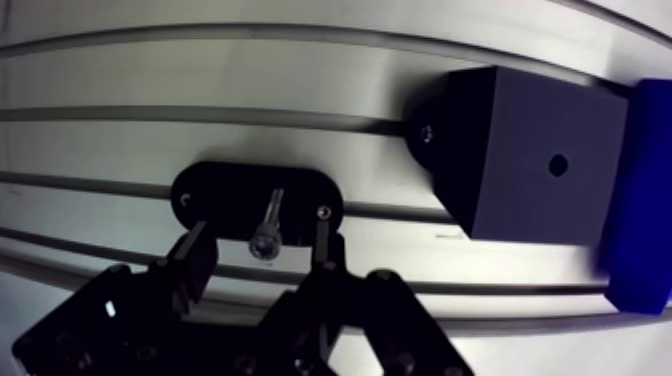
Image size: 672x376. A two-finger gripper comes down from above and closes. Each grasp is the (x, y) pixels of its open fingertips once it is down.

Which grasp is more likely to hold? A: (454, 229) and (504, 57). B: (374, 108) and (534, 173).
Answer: A

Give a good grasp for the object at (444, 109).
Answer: [[451, 228], [514, 59]]

